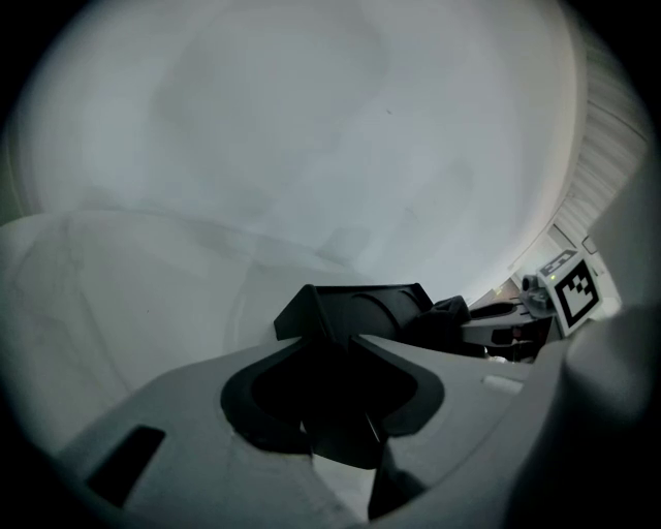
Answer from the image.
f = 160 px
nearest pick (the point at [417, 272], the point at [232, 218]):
the point at [232, 218]
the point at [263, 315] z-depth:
18 cm
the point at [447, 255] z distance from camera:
41 cm
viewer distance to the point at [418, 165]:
21 cm
